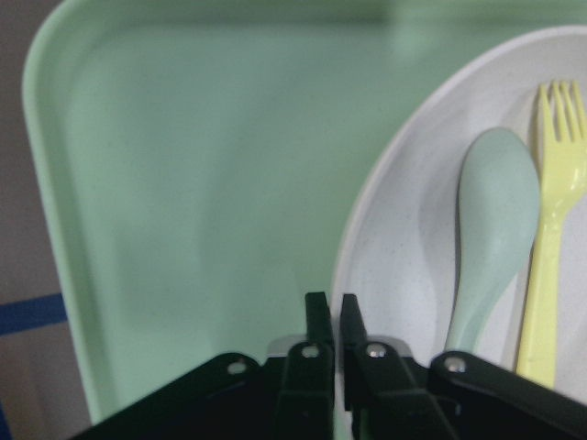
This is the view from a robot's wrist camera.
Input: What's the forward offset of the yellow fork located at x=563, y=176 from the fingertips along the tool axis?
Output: Roughly 2.3 cm
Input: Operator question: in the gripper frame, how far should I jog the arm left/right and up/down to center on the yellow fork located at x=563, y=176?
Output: Right 9.2 cm; up 5.2 cm
